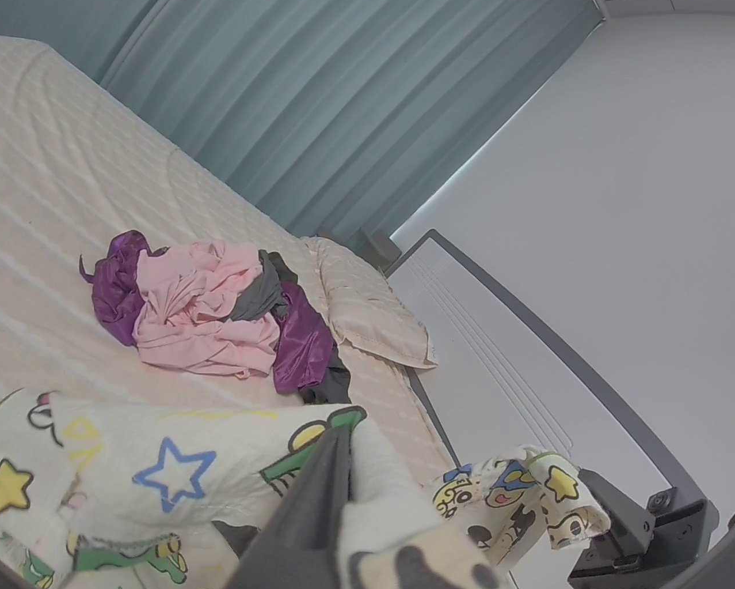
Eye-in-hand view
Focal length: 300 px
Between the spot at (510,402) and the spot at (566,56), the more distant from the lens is the spot at (566,56).
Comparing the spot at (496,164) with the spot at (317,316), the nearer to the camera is the spot at (317,316).
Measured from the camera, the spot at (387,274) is 1.51 m away.
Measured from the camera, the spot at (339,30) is 1.11 m away.
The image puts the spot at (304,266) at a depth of 1.05 m.
